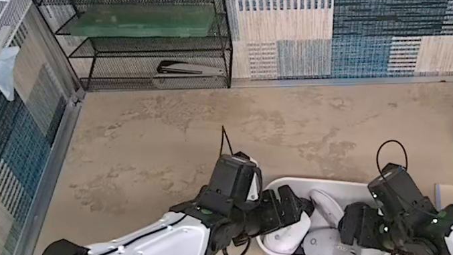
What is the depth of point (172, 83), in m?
1.100
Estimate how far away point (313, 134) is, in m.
1.135
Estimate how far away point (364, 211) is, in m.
0.837
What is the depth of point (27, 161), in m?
1.070
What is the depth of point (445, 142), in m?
1.109
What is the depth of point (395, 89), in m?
1.225
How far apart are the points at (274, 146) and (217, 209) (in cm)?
39.1
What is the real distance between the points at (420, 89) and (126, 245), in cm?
85.4
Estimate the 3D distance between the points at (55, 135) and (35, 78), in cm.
15.0
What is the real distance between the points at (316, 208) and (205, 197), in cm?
29.5
